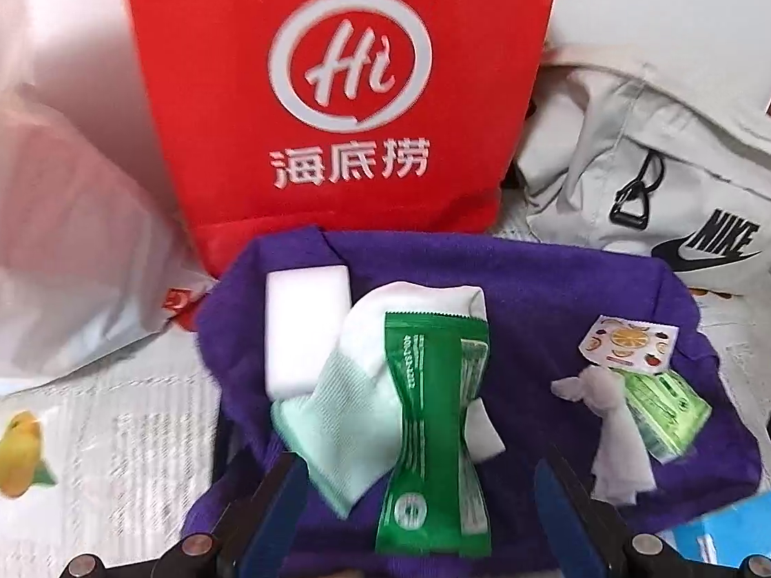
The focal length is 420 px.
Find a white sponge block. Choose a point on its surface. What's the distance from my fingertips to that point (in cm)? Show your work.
Where the fingertips would meet: at (420, 462), depth ≈ 13.1 cm
White sponge block: at (305, 322), depth ≈ 23.0 cm
Ahead = object depth - fingertip depth = 23.0 - 13.1 = 9.9 cm
Right of the fingertips ≈ -6.5 cm
Down from the fingertips ≈ -5.1 cm
Straight-line distance = √(ahead² + right² + down²) = √(9.9² + (-6.5)² + (-5.1)²) = 12.9 cm
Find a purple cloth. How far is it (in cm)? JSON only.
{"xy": [498, 287], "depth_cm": 30.5}
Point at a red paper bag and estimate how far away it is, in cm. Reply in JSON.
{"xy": [346, 60], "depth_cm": 17.9}
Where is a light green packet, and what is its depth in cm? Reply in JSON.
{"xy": [670, 418], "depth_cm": 23.9}
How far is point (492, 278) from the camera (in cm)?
30.4
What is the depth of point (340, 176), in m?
0.245
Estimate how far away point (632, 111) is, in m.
0.233
